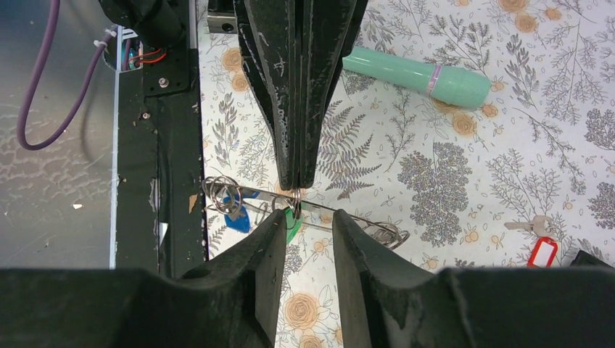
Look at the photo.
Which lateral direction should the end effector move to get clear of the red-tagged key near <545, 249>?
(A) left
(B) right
A

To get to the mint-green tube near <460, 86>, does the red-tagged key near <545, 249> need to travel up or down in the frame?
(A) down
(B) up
B

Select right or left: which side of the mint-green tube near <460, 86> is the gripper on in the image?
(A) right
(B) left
B

